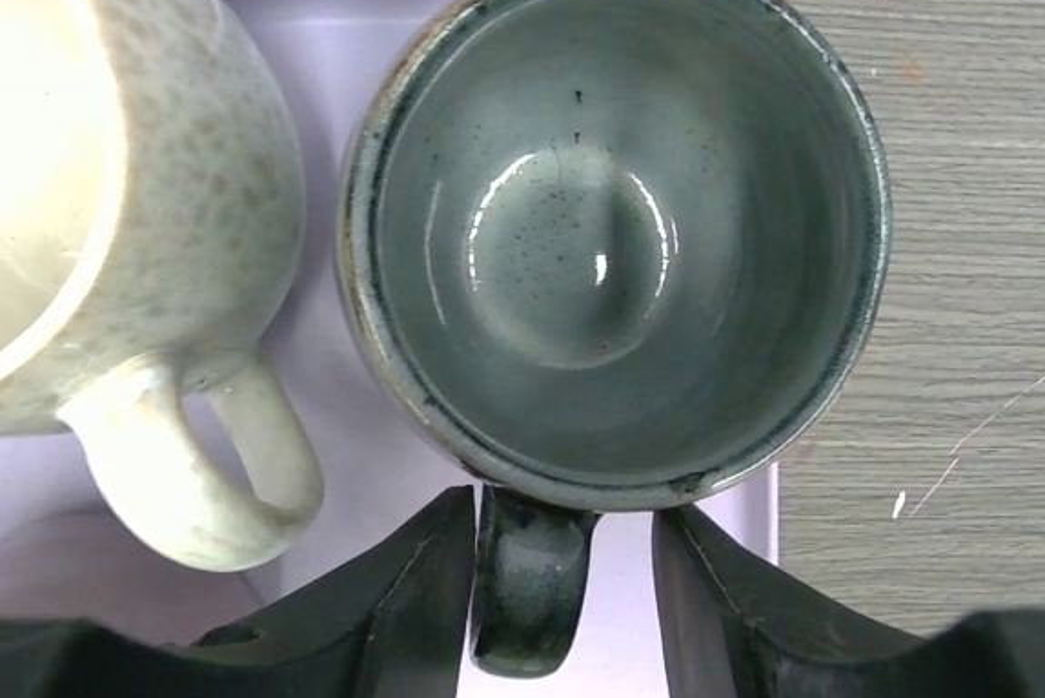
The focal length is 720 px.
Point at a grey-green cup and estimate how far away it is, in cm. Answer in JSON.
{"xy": [616, 192], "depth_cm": 13.9}
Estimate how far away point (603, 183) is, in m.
0.139
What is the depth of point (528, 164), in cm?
13.5
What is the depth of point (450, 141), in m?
0.120
